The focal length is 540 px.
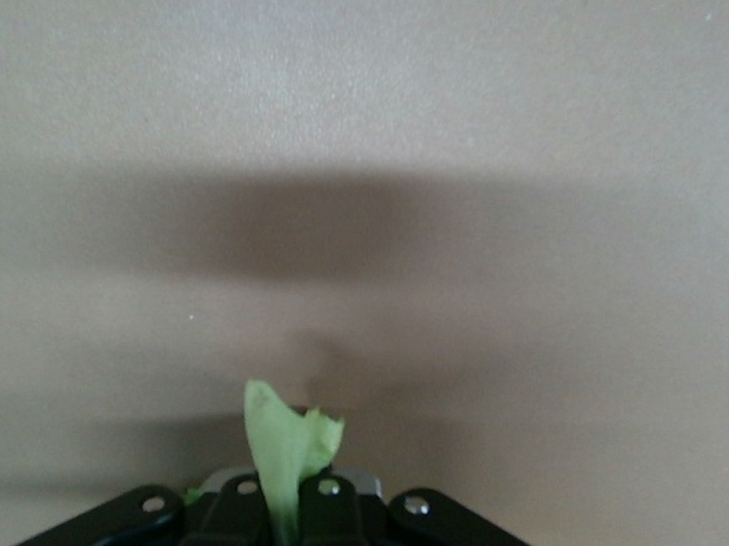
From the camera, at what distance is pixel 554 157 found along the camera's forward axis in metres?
0.151

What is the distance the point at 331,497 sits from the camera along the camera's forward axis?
11.6cm

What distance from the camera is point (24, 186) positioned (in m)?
0.144

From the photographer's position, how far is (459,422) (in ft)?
0.546

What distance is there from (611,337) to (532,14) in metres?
0.095

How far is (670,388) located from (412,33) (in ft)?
0.429

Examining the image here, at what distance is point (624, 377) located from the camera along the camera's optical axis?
16.6cm

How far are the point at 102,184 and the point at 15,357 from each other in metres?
0.060

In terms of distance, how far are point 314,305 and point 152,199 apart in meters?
0.055

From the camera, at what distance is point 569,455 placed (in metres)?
0.171

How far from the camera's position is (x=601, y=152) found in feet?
0.497

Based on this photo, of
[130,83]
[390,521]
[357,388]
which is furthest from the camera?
[357,388]

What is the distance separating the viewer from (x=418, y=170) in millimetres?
149

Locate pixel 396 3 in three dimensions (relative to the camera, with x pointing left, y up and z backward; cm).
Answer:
(-0.8, 7.2, -14.0)

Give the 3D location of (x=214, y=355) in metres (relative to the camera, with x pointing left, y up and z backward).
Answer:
(0.045, -0.024, -0.157)

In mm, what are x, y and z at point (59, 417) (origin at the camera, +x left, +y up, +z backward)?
(93, -44, -159)

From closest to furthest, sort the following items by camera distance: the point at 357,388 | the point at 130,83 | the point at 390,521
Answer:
the point at 390,521 < the point at 130,83 < the point at 357,388

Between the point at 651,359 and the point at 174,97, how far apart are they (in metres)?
0.159

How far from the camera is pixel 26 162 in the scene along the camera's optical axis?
0.468ft

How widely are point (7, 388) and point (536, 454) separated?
16.4 centimetres

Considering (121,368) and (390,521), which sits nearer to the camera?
(390,521)

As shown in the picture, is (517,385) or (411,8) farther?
(517,385)

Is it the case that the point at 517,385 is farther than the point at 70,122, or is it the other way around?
the point at 517,385
